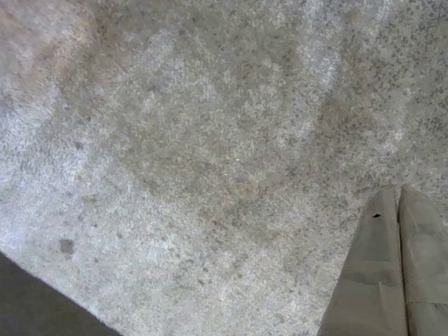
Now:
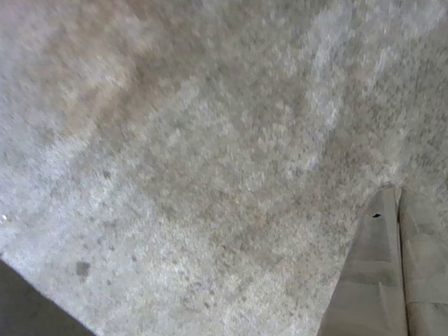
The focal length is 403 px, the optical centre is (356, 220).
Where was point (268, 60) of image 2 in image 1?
[250, 7]
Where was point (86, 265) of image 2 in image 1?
[70, 242]
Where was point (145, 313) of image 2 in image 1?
[137, 291]
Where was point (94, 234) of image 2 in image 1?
[74, 210]
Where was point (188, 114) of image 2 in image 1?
[161, 74]
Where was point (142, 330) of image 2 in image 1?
[136, 307]
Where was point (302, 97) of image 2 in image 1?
[293, 52]
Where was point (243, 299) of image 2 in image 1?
[239, 276]
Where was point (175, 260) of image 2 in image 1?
[164, 237]
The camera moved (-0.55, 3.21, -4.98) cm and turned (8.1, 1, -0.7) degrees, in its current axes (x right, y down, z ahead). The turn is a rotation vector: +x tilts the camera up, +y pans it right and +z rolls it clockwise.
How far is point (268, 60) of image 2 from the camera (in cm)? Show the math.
In image 1: (250, 7)
Lens distortion: small
Without the rotation = (250, 7) rotated by (-8.1, -1, 0.7) degrees = (251, 73)
Disparity in x = 251 − 268 = -17 px
Pixels from centre = 251 − 356 = -105 px
Depth = (focal length × move right − pixels from centre × move ahead) ÷ disparity = (403 × (-0.55) − (-105) × (-4.98)) ÷ (-17) = (-221.65 − 522.9) ÷ (-17) = -744.55 ÷ (-17) = 43.8 cm
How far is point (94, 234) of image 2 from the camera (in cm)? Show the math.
In image 1: (74, 210)
Lens distortion: small
Without the rotation = (74, 210) rotated by (-8.1, -1, 0.7) degrees = (61, 264)
Disparity in x = 61 − 94 = -33 px
Pixels from centre = 61 − 356 = -295 px
Depth = (focal length × move right − pixels from centre × move ahead) ÷ disparity = (403 × (-0.55) − (-295) × (-4.98)) ÷ (-33) = (-221.65 − 1469.1) ÷ (-33) = -1690.75 ÷ (-33) = 51.2 cm
